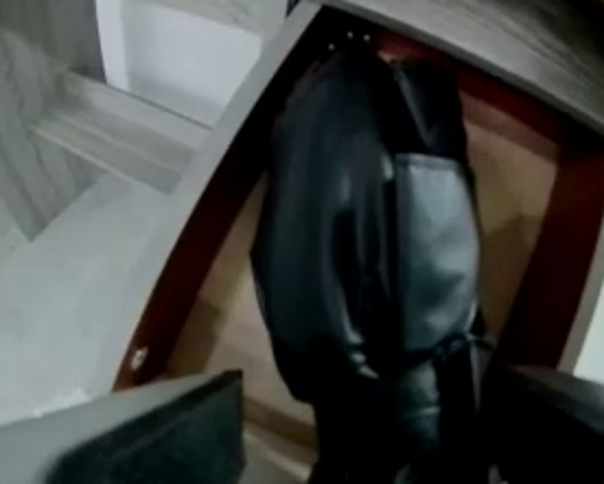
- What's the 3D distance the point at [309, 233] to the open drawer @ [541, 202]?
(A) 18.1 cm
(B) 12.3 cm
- (A)
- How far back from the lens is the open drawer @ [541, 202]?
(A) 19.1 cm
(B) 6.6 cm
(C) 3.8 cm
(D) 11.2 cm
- (A)
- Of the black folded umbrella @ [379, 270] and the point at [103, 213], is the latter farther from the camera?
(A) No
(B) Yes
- (B)
